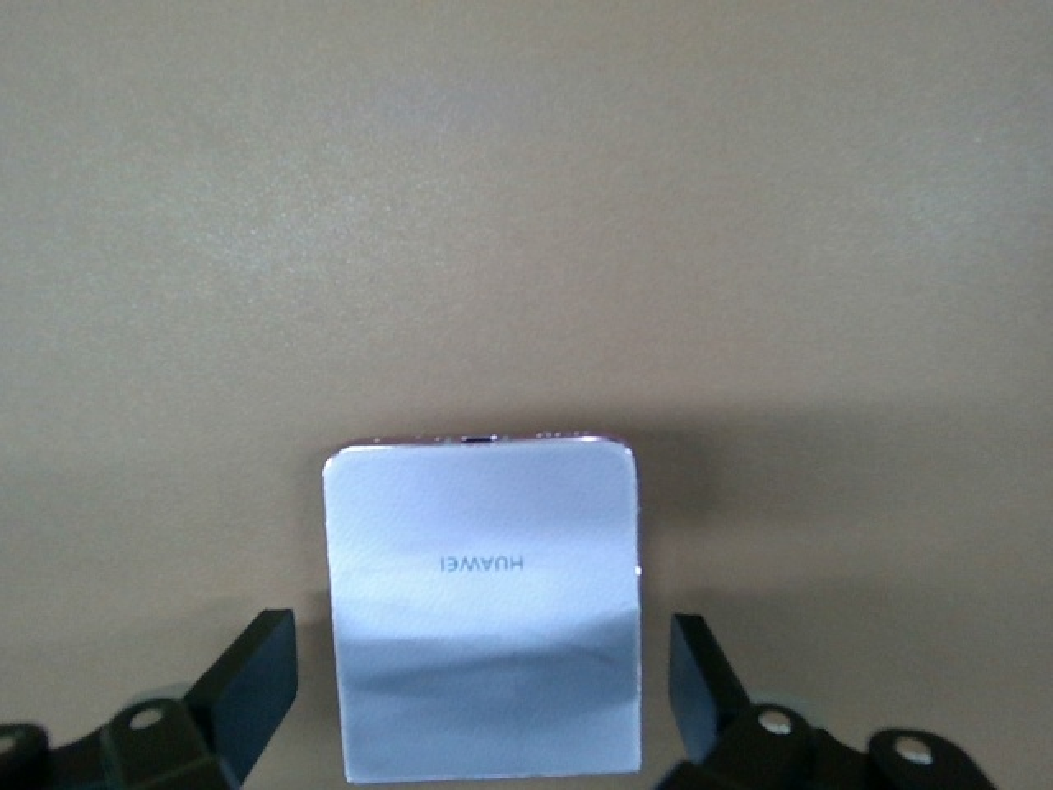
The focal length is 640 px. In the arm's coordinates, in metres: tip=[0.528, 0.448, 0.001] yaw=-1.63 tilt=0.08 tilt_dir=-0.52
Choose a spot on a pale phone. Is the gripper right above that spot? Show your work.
Pale phone: pixel (481, 601)
Spot straight below the gripper: (488, 629)
Gap right in the picture ~ -0.001 m
Gap up in the picture ~ 0.015 m
Picture right, in the arm's axes = (cos(yaw), sin(yaw)) = (cos(-1.63), sin(-1.63)) = (-0.059, -0.998)
Picture up, in the arm's axes = (-sin(yaw), cos(yaw)) = (0.998, -0.059)
Move = gap right * picture right + gap up * picture up = -0.001 * (-0.059, -0.998) + 0.015 * (0.998, -0.059) = (0.015, 0.000) m
Target = tip + move = (0.528, 0.448) + (0.015, 0.000) = (0.543, 0.448) m
Distance to move = sqrt(0.015**2 + 0.000**2) = 0.015 m
Lined up (within 0.02 m)? 0.015 < 0.02, so yes
